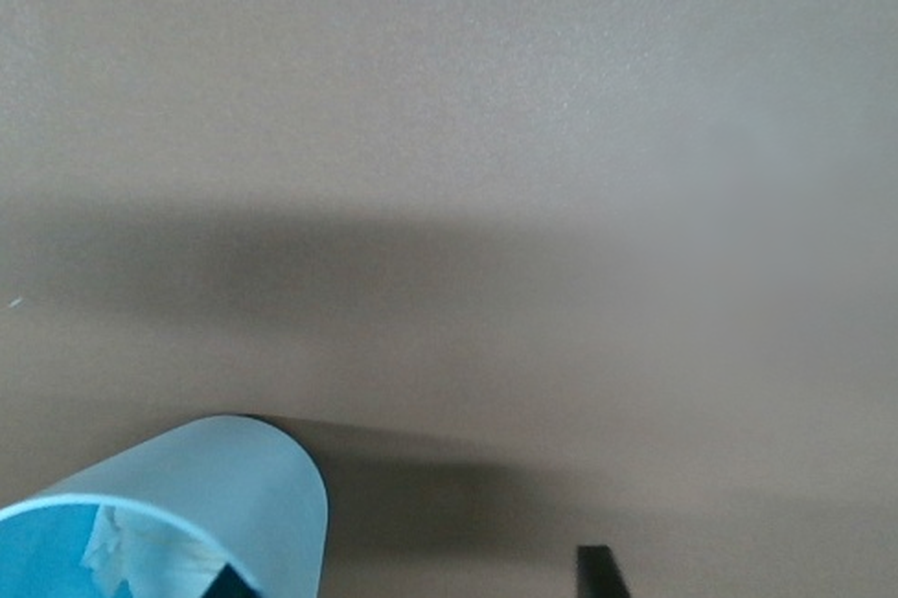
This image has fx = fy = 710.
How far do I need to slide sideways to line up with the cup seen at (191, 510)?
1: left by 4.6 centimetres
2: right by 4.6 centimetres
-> 1
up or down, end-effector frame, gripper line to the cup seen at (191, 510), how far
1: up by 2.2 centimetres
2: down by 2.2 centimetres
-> 1
